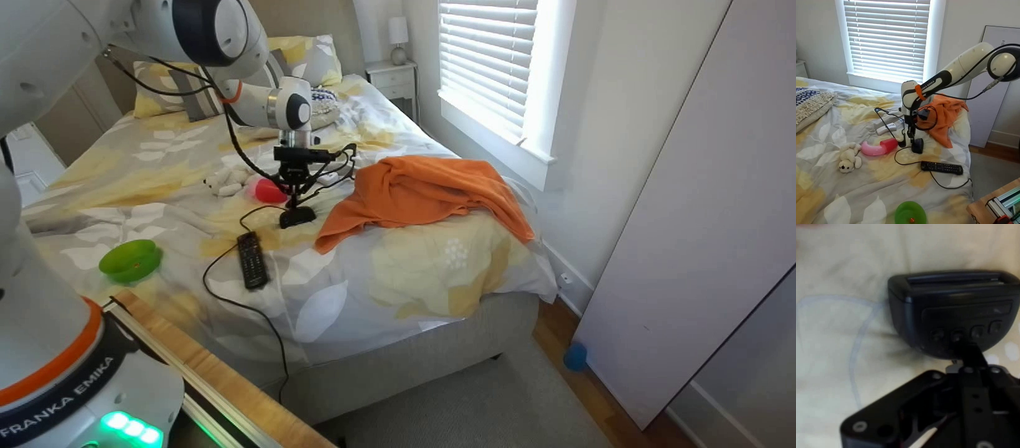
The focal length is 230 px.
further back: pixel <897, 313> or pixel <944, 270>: pixel <944, 270>
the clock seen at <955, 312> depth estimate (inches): 5.6
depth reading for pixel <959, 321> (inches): 5.8
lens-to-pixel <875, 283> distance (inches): 6.4
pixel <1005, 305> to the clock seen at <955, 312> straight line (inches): 1.5
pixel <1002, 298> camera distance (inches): 5.8
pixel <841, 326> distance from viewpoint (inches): 6.4
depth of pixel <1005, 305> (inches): 5.9
